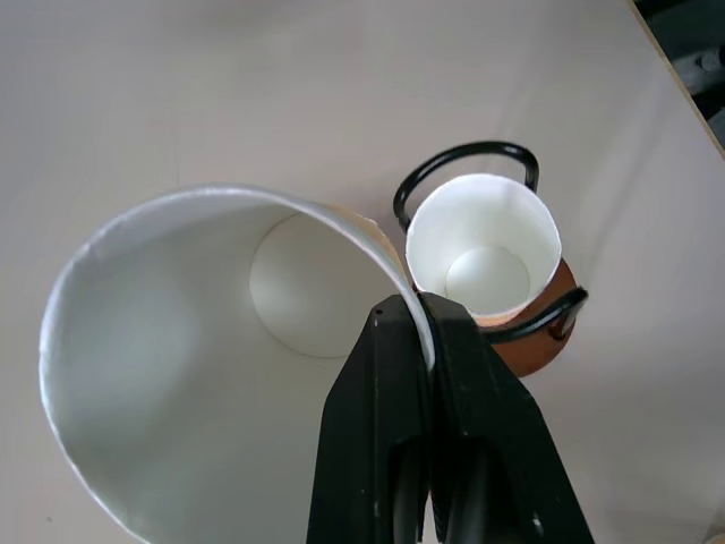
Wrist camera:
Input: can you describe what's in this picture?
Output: a black gripper is pinching the rim of a white-lined paper cup, seen from above. next to it, another paper cup sits in a holder with black handles and a brown base. they're over a plain, pale surface, with a bit of a dark area past its edge in the top right corner.
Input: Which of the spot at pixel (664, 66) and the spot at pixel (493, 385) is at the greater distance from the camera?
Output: The spot at pixel (664, 66) is the farther one.
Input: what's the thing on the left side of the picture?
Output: it's an empty paper cup with a white inside.
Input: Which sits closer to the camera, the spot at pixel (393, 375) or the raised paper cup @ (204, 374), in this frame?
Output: The spot at pixel (393, 375) is nearer the lens.
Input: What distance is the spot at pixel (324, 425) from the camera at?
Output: Close to 6.3 cm.
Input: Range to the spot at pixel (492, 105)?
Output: Roughly 34.4 cm.
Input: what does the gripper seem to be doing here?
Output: it seems to be moving a paper cup, maybe to put it in or take it from the holder with black handles.
